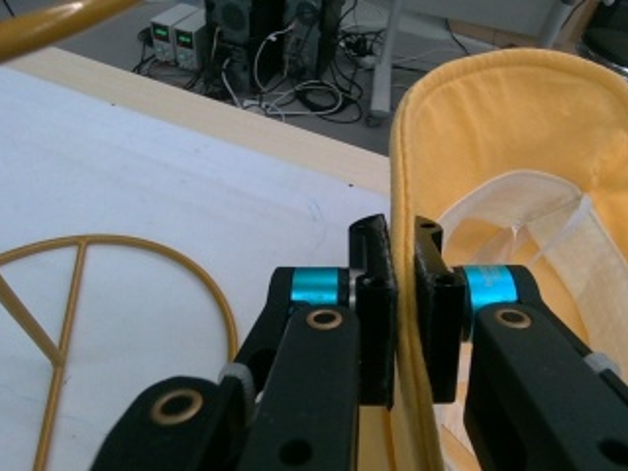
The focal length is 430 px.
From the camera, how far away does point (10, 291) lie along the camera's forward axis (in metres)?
0.160

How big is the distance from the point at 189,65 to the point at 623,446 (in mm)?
1779

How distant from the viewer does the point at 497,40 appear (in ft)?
7.050

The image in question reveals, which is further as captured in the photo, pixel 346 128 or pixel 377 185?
pixel 346 128

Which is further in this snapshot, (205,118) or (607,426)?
(205,118)

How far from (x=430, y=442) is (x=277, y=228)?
8.29 inches

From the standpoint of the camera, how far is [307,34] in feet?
5.126

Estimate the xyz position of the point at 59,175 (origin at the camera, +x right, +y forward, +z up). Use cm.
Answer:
(-16.3, 28.7, 3.9)

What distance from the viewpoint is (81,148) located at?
30.8 cm

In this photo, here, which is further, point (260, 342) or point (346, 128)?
point (346, 128)

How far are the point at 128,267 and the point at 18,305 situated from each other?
7.9 centimetres

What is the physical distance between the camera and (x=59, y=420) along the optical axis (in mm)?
188

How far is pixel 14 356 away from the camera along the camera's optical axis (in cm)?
20.5

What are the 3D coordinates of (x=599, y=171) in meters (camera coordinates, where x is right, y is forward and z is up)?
(0.145, 0.205, 0.033)

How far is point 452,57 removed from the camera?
6.599ft

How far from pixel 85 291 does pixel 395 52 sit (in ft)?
6.652

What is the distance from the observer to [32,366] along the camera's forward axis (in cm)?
20.3
